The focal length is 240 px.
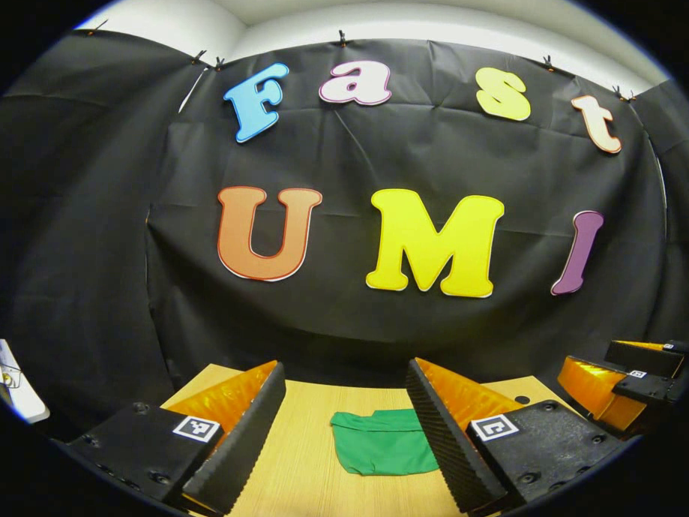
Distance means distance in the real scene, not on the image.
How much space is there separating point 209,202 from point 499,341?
994 mm

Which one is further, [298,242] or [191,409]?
[298,242]

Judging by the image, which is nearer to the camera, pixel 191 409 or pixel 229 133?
pixel 191 409

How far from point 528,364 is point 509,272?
0.389 meters

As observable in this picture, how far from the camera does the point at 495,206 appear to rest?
541 mm

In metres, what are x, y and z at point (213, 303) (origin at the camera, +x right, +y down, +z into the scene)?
(-0.390, 0.150, 0.626)

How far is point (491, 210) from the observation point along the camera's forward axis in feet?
1.784

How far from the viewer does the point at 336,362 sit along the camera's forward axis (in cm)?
62.4

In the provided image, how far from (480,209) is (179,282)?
0.908 m

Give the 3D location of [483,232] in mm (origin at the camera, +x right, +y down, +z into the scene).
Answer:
(366, -80, 552)

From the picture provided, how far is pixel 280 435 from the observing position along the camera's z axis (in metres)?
0.375

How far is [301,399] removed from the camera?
52.7 cm

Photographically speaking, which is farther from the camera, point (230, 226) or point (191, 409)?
point (230, 226)

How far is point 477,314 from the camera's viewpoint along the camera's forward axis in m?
0.588

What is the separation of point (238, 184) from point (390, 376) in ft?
2.527

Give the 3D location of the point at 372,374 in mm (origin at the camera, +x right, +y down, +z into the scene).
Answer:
(81, 384, 626)

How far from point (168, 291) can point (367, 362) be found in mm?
677

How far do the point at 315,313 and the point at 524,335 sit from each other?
0.660m

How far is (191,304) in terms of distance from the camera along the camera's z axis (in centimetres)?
62.8

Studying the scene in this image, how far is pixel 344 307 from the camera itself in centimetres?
60.8

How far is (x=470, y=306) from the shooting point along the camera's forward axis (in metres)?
0.591
